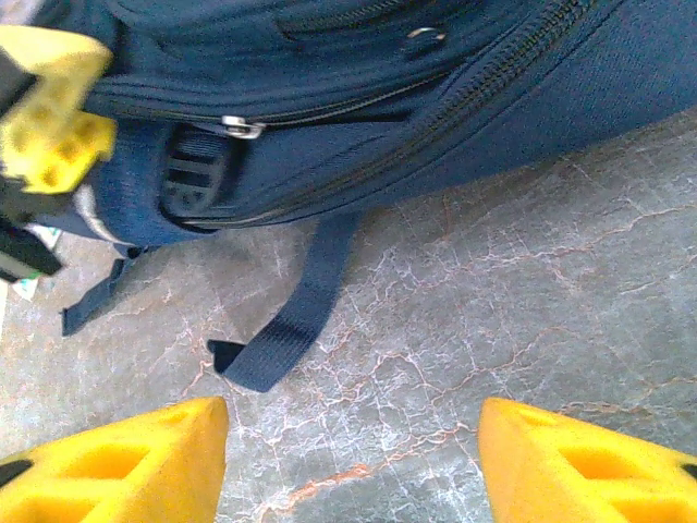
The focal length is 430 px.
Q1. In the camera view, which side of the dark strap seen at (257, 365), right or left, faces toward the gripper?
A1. right

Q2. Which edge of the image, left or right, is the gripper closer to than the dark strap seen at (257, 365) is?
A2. right

